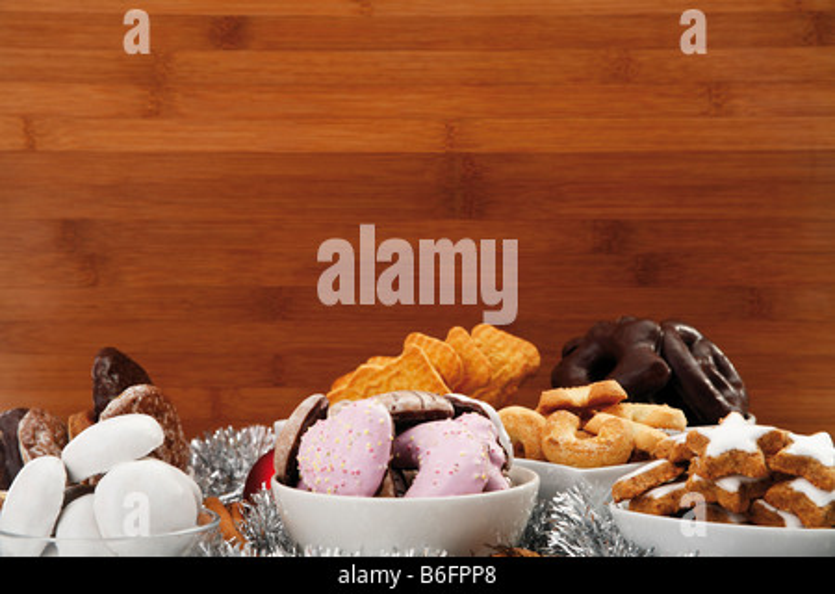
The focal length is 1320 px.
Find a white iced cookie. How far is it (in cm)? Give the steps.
Pixel: (145, 505)
Endpoints: (93, 503), (199, 509)
Size in the image = √((199 - 93)² + (509 - 503)²) = 106 px
True size ≈ 5.9 cm
Depth = focal length × true size / size in the image = 1320 × 5.9 / 106 = 73.5 cm
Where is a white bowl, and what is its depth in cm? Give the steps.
Pixel: (409, 520)
Endpoints: (284, 524), (529, 516)
Size in the image = √((529 - 284)² + (524 - 516)²) = 245 px
True size ≈ 14.1 cm
Depth = focal length × true size / size in the image = 1320 × 14.1 / 245 = 76.0 cm
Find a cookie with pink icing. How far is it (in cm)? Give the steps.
Pixel: (451, 457)
Endpoints: (394, 457), (503, 457)
Size in the image = 503 - 394 = 109 px
True size ≈ 6.4 cm
Depth = focal length × true size / size in the image = 1320 × 6.4 / 109 = 77.5 cm
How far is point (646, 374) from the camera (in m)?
1.07
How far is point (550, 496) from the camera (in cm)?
89.3
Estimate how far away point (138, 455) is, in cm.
76.4
